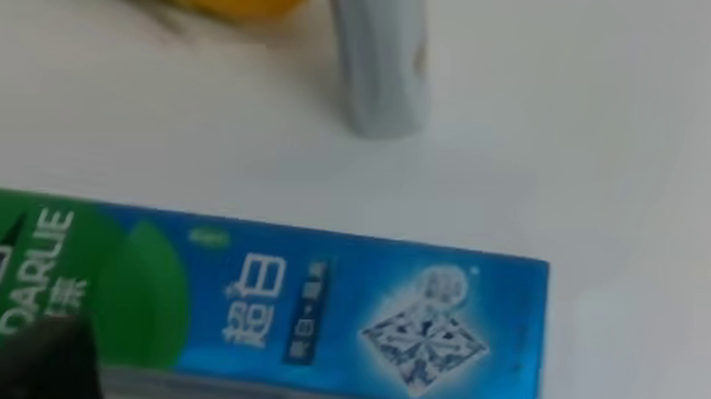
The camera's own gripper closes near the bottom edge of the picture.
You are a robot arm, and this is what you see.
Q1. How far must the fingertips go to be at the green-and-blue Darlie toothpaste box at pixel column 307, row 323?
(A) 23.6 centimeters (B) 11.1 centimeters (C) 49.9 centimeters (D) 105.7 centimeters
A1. A

